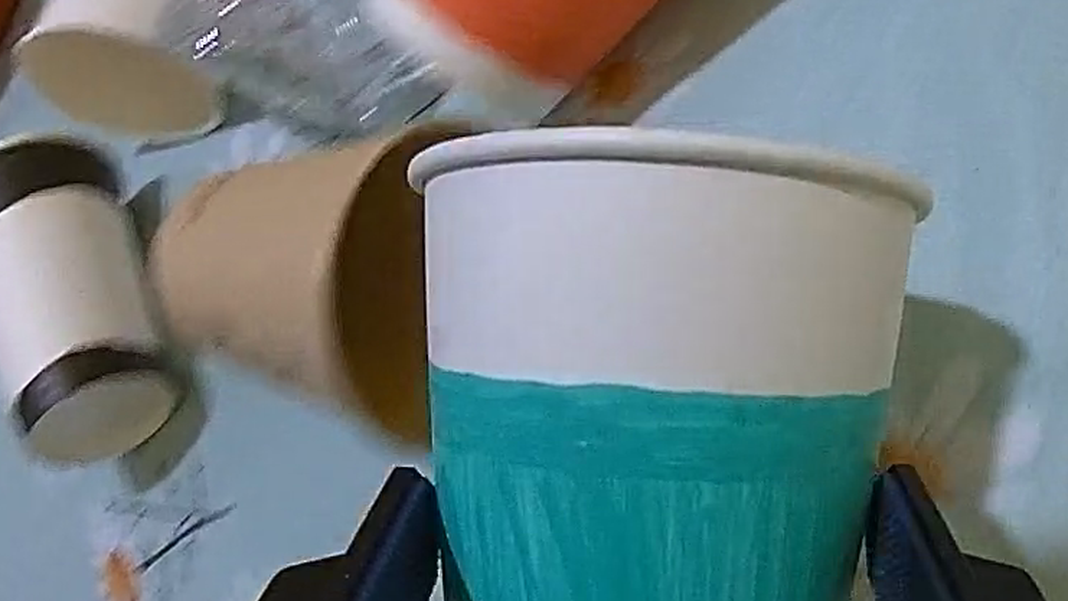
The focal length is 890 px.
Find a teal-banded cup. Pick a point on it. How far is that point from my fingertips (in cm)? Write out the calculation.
Where the fingertips would meet: at (651, 513), depth ≈ 12.9 cm
Teal-banded cup: at (659, 322), depth ≈ 9.3 cm
Forward = object depth - fingertip depth = 9.3 - 12.9 = -3.6 cm
Right of the fingertips ≈ 0.0 cm
Down from the fingertips ≈ -3.1 cm
Total distance = √(forward² + right² + down²) = √((-3.6)² + 0.0² + (-3.1)²) = 4.8 cm
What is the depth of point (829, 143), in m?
0.19
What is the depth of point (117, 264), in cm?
24.6
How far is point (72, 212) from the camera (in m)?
0.24
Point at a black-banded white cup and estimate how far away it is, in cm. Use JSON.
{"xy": [35, 231], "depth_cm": 22.7}
